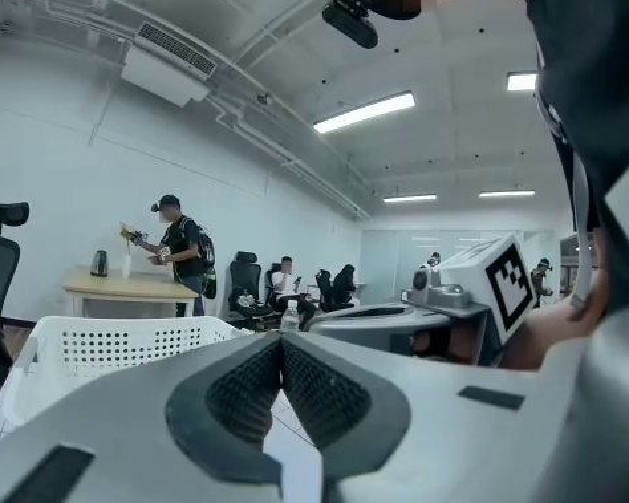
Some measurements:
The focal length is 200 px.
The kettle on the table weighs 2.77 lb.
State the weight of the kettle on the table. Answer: 2.77 lb
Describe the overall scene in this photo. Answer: This is a wide-angle view of a bright indoor room with white walls, exposed ceiling pipes and long ceiling lights. Someone wearing a backpack stands at a table while other people sit on office chairs further back. Dark gripper jaws fill the foreground, near a white plastic container with holes in its sides.
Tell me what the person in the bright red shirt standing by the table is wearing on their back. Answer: The person standing by the table is wearing a black shirt, not a red one, and has a backpack on.
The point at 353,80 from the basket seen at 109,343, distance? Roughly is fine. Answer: 11 feet
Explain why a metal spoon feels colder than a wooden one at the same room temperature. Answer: Metal conducts heat away from your hand faster than wood does.
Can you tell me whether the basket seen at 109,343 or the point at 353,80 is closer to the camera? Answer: the basket seen at 109,343
